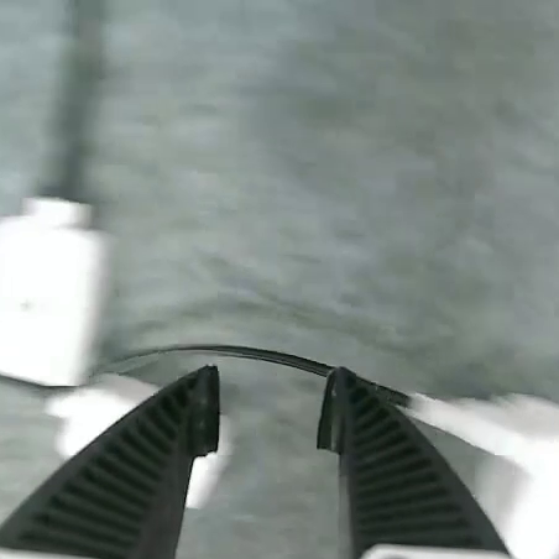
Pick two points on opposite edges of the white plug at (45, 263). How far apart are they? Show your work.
True span ≈ 5.7 cm
Edges: (25, 380), (56, 199)
Span in pixels = √((56 − 25)² + (380 − 199)²) = 184 px
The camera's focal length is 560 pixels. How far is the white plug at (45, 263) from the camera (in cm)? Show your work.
Depth = focal length × true span / span in pixels = 560 × 5.7 / 184 = 17.3 cm
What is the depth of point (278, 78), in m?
0.175
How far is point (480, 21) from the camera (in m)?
0.171
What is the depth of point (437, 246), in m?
0.189
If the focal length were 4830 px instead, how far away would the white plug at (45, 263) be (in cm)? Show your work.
Depth = focal length × true span / span in pixels = 4830 × 5.7 / 184 = 149.6 cm
